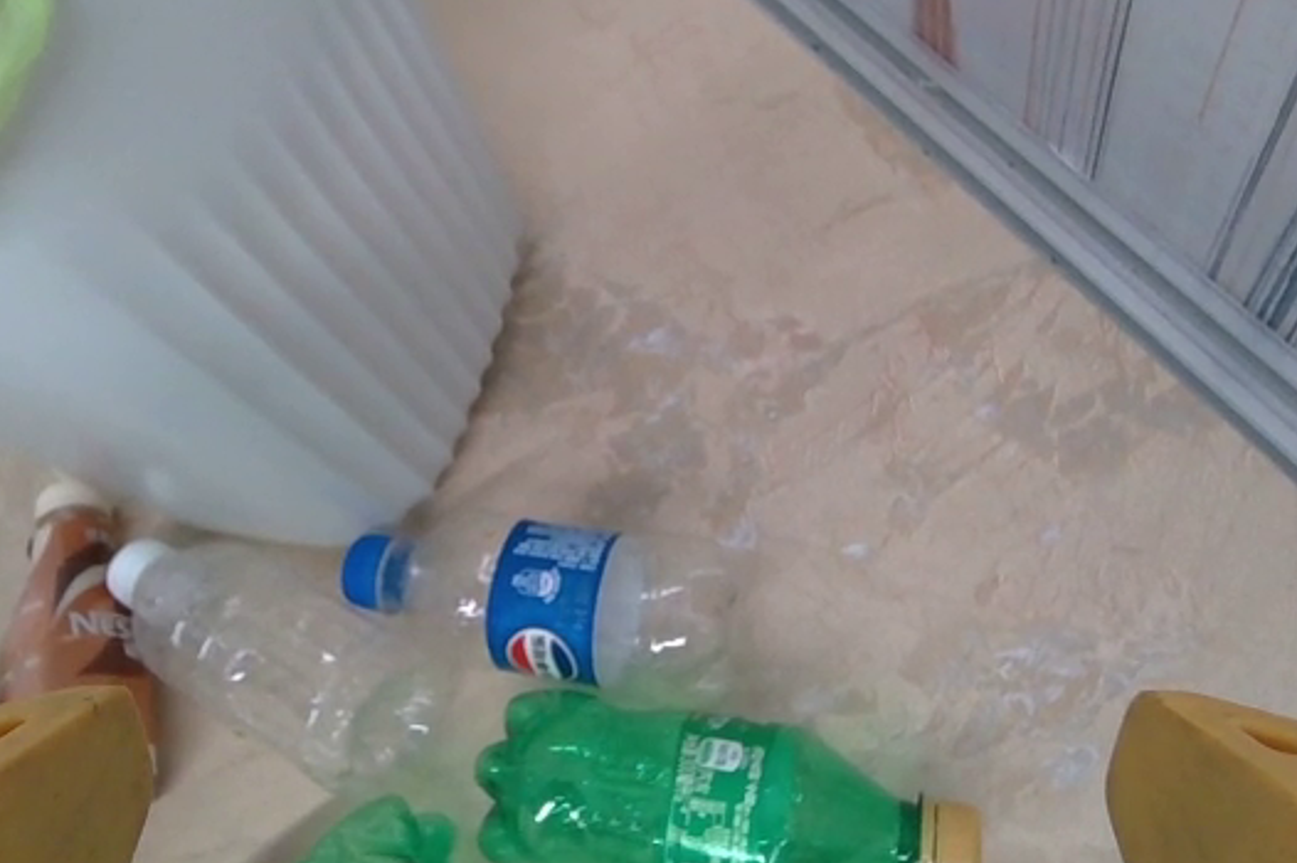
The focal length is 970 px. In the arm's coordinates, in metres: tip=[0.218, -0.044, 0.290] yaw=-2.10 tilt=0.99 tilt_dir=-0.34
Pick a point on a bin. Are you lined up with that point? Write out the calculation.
Bin: at (208, 245)
Where the gripper would land if lowered vertically: (844, 852)
Error right in the image ≈ -0.143 m
Error up in the image ≈ 0.145 m
Image right, in the arm's axes = (cos(yaw), sin(yaw)) = (cos(-2.10), sin(-2.10)) = (-0.505, -0.863)
Image up, in the arm's axes = (-sin(yaw), cos(yaw)) = (0.863, -0.505)
Move = error right × image right + error up × image up = -0.143 × (-0.505, -0.863) + 0.145 × (0.863, -0.505) = (0.197, 0.050) m
Target = tip + move = (0.218, -0.044) + (0.197, 0.050) = (0.415, 0.006) m
Distance to move = √(0.197² + 0.050²) = 0.203 m
Lined up (within 0.02 m)? 0.203 ≥ 0.02, so no
